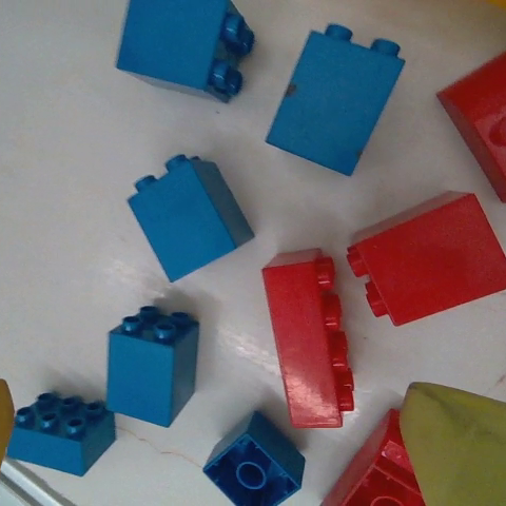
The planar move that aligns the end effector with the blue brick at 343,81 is 4 cm right and 6 cm up.
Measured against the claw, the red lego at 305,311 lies right.
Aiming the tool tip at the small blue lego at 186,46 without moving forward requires 1 cm left and 7 cm up.
